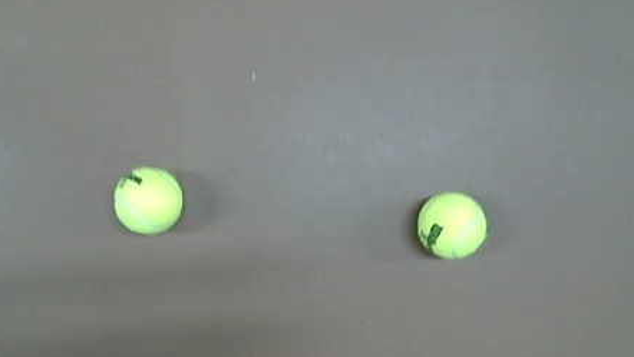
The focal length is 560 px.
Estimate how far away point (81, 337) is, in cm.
60.4
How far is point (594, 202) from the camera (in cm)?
60.2
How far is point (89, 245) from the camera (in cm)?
60.0
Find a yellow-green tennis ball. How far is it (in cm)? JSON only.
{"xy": [452, 217], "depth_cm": 54.9}
